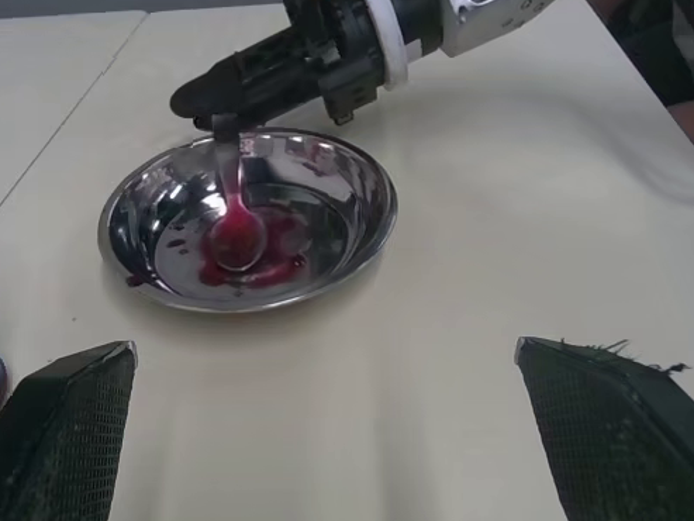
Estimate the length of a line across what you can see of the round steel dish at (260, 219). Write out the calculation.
Actual size ≈ 13.6 cm
Endpoints: (98, 242), (396, 201)
Size in pixels = √((396 - 98)² + (242 - 201)²) = 301 px
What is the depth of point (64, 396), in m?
0.072
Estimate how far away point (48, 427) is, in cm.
6.7
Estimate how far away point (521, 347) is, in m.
0.102
